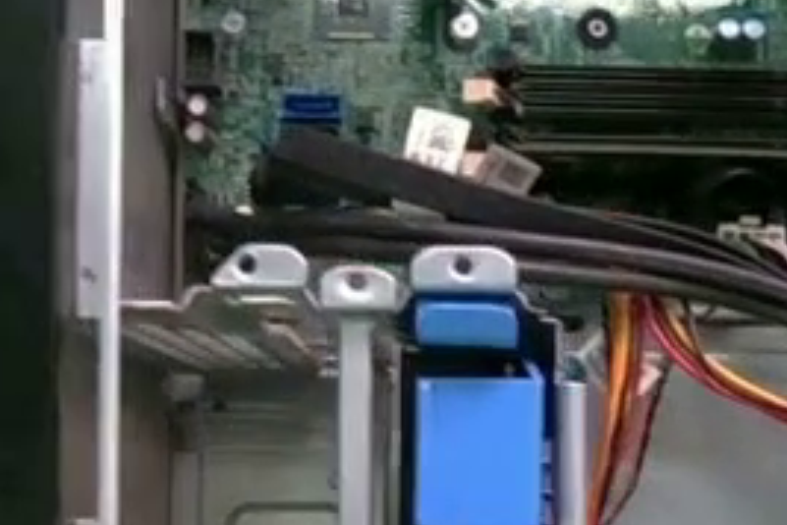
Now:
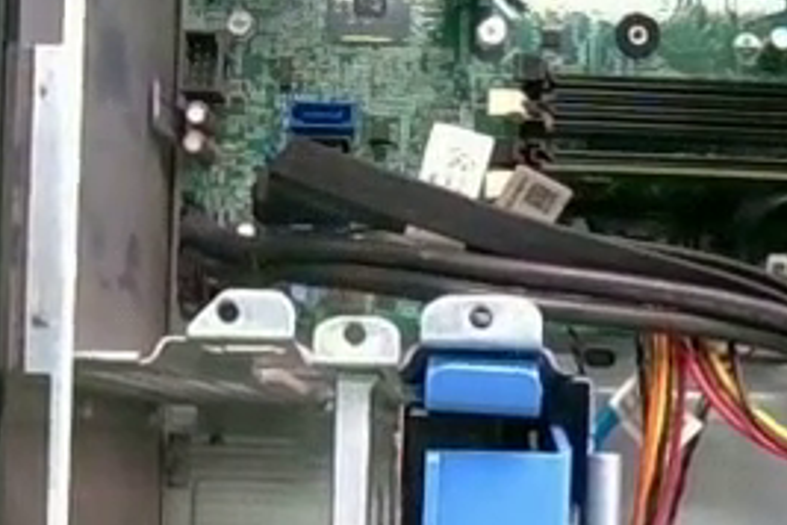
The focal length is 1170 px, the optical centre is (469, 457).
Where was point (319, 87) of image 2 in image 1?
[308, 80]
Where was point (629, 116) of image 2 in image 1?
[591, 102]
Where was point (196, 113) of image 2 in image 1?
[197, 105]
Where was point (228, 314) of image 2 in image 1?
[247, 266]
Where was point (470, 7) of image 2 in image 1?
[444, 5]
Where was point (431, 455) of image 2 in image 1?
[423, 383]
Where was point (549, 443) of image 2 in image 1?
[523, 373]
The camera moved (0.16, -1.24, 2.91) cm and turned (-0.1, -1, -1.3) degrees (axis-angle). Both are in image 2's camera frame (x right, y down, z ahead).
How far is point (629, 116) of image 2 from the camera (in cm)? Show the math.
Match in image 1: (591, 102)
Lens distortion: small
Corrected for the turn = (591, 102) rotated by (0.1, 1, 1.3) degrees = (620, 102)
Disparity in y = 102 - 116 = -14 px
Pixels from centre = 102 - 457 = -355 px
Depth = (focal length * move down - pixels from centre * move ahead) / disparity = (1170 * (-1.24) - (-355) * 2.91) / (-14) = (-1450.8 - (-1033.05)) / (-14) = -417.75 / (-14) = 29.8 cm
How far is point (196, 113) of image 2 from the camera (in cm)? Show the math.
Match in image 1: (197, 105)
Lens distortion: small
Corrected for the turn = (197, 105) rotated by (0.1, 1, 1.3) degrees = (226, 98)
Disparity in x = 226 - 196 = 30 px
Pixels from centre = 226 - 469 = -243 px
Depth = (focal length * move right - pixels from centre * move ahead) / disparity = (1170 * 0.16 - (-243) * 2.91) / 30 = (187.2 - (-707.13)) / 30 = 894.33 / 30 = 29.8 cm
